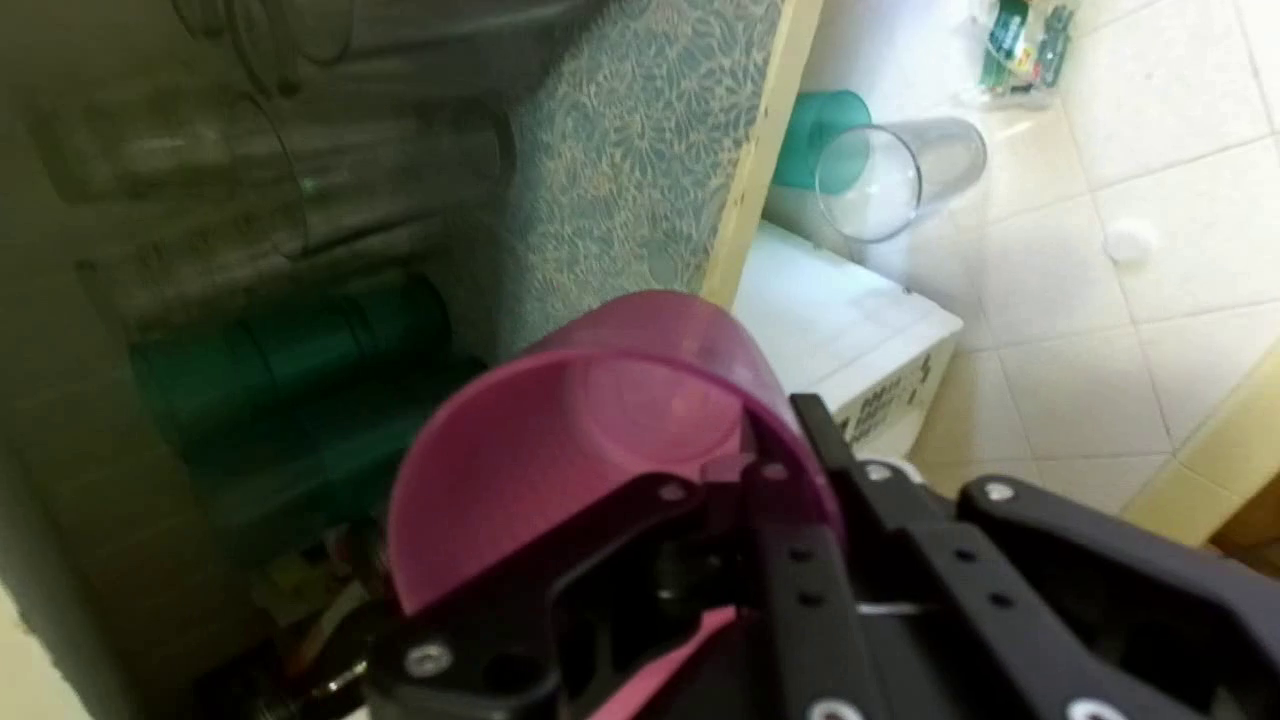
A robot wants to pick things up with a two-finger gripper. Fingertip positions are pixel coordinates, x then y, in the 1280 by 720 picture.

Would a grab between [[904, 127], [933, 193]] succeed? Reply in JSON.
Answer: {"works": false, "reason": "too_narrow"}

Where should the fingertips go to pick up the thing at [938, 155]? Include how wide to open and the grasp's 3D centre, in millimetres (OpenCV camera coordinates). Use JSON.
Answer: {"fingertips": [[915, 100], [934, 221]], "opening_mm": 87, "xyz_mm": [201, -144, 528]}

